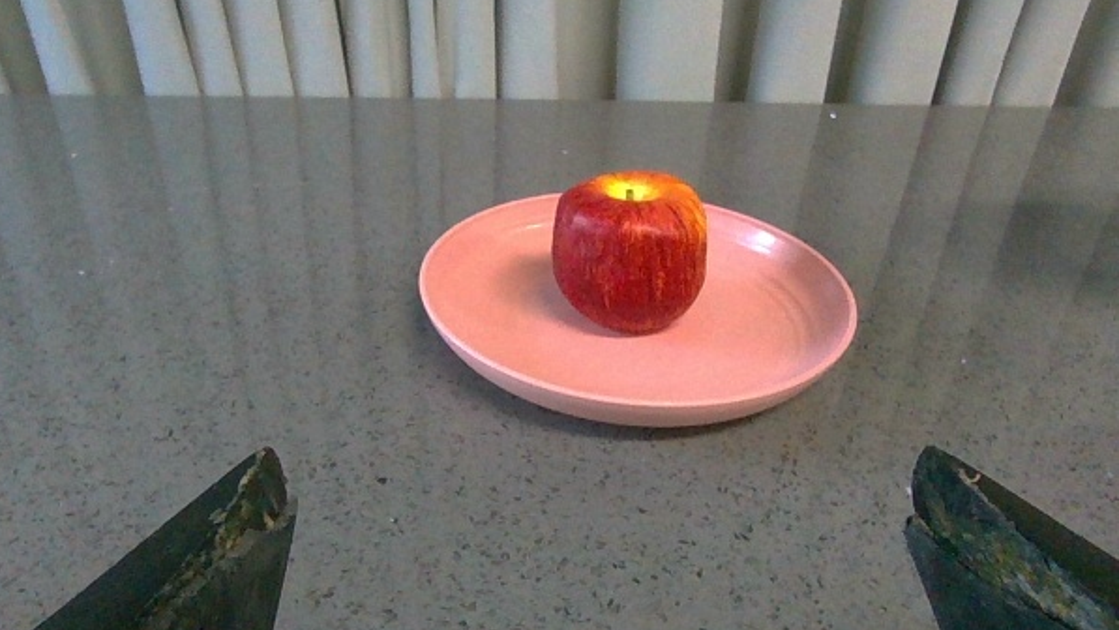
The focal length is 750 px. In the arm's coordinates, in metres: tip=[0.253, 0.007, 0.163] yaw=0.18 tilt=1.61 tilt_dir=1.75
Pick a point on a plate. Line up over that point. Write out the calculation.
Plate: pixel (763, 349)
Spot straight below the gripper: below the picture
Error right in the picture ≈ 0.104 m
Error up in the picture ≈ 0.203 m
Picture right, in the arm's axes = (cos(yaw), sin(yaw)) = (cos(0.18), sin(0.18)) = (0.984, 0.179)
Picture up, in the arm's axes = (-sin(yaw), cos(yaw)) = (-0.179, 0.984)
Move = error right * picture right + error up * picture up = 0.104 * (0.984, 0.179) + 0.203 * (-0.179, 0.984) = (0.066, 0.218) m
Target = tip + move = (0.253, 0.007) + (0.066, 0.218) = (0.319, 0.225) m
Distance to move = sqrt(0.066^2 + 0.218^2) = 0.228 m
Already lined up (within 0.02 m)? 0.228 >= 0.02, so no
